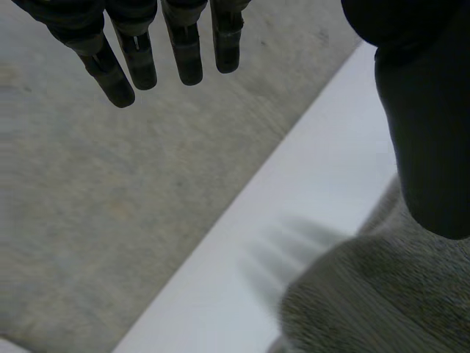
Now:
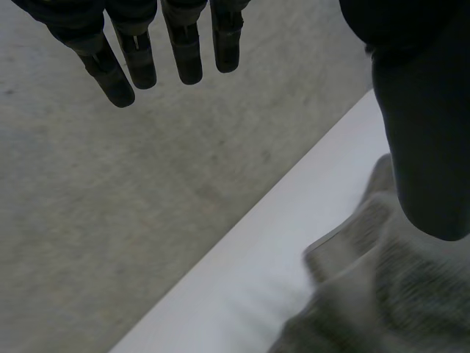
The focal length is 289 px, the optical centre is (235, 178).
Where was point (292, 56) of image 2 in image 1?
out of view
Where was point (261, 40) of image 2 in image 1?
out of view
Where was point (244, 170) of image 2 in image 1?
[299, 57]
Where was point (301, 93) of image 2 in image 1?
out of view
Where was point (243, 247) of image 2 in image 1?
[318, 137]
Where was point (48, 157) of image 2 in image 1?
[76, 59]
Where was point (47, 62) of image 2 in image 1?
out of view
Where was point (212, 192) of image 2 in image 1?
[266, 86]
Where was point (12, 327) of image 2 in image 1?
[83, 246]
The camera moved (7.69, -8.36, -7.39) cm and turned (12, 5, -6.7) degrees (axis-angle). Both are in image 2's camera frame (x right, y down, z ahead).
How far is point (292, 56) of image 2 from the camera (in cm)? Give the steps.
In image 1: out of view, so can't triangulate
Depth ≈ 78.6 cm
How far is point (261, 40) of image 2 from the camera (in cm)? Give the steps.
In image 1: out of view, so can't triangulate
Depth ≈ 75.0 cm
